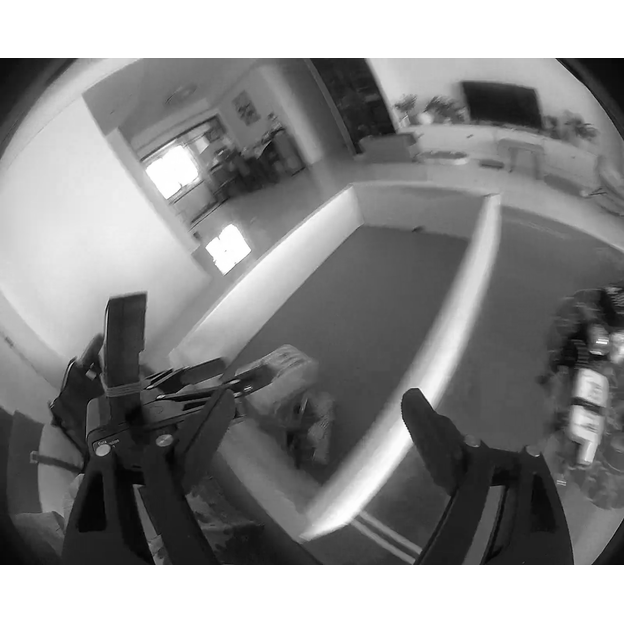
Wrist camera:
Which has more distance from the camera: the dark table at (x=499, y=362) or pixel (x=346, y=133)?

pixel (x=346, y=133)

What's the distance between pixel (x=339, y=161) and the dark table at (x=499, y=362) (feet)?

12.8

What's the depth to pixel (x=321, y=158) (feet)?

11.9

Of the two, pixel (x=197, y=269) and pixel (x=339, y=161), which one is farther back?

pixel (x=339, y=161)

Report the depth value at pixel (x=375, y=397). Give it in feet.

0.8

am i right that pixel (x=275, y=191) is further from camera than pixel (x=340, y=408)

yes

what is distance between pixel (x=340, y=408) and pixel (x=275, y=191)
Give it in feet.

12.3

